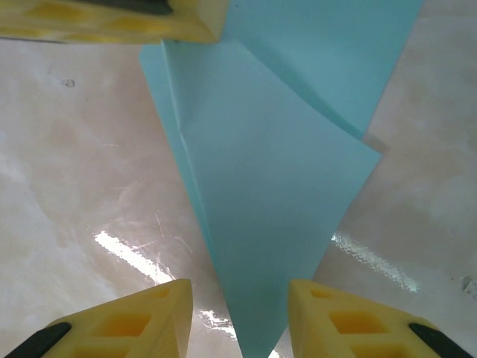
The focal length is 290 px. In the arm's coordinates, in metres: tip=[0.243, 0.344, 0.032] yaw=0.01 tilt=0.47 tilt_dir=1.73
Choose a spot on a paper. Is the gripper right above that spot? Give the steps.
Paper: at (276, 187)
Spot straight below the gripper: (244, 271)
Offset right in the picture ≈ 0.012 m
Offset up in the picture ≈ 0.034 m
Picture right, in the arm's axes = (cos(yaw), sin(yaw)) = (cos(0.01), sin(0.01)) = (1.000, 0.010)
Picture up, in the arm's axes = (-sin(yaw), cos(yaw)) = (-0.010, 1.000)
Move = offset right × picture right + offset up × picture up = 0.012 × (1.000, 0.010) + 0.034 × (-0.010, 1.000) = (0.012, 0.034) m
Target = tip + move = (0.243, 0.344) + (0.012, 0.034) = (0.255, 0.378) m
Length of the move = √(0.012² + 0.034²) = 0.036 m
Lined up (within 0.02 m)? 0.036 ≥ 0.02, so no
